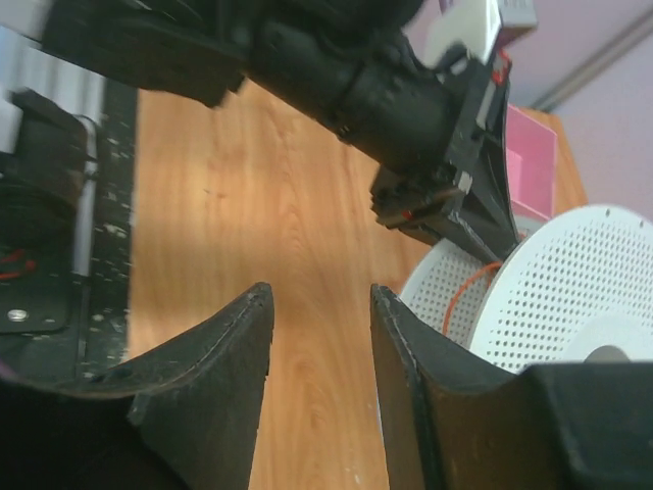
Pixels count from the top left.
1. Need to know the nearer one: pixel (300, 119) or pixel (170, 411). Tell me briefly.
Of pixel (300, 119) and pixel (170, 411), nearest the camera position is pixel (170, 411).
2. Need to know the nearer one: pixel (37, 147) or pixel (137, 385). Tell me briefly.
Of pixel (37, 147) and pixel (137, 385), nearest the camera position is pixel (137, 385).
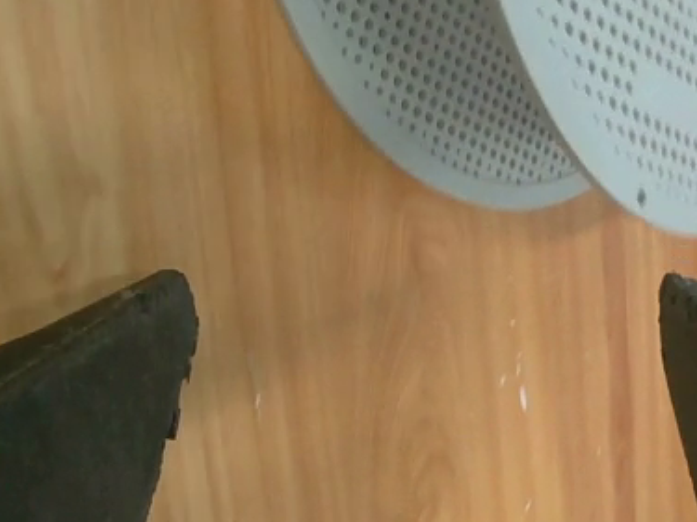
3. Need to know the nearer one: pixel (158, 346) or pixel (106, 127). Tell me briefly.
Of pixel (158, 346) and pixel (106, 127), nearest the camera position is pixel (158, 346).
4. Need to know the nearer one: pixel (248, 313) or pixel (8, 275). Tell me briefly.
Of pixel (248, 313) and pixel (8, 275), nearest the camera position is pixel (8, 275).
